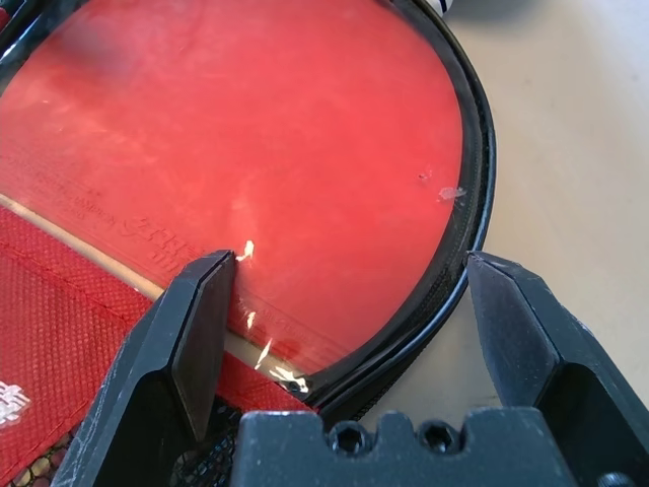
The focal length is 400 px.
* **nearer of the spot at (154,60) and the spot at (491,321):** The spot at (491,321).
* **nearer of the spot at (542,31) and the spot at (340,319):** The spot at (340,319).
* **nearer of the spot at (44,198) and the spot at (161,80):** The spot at (44,198).
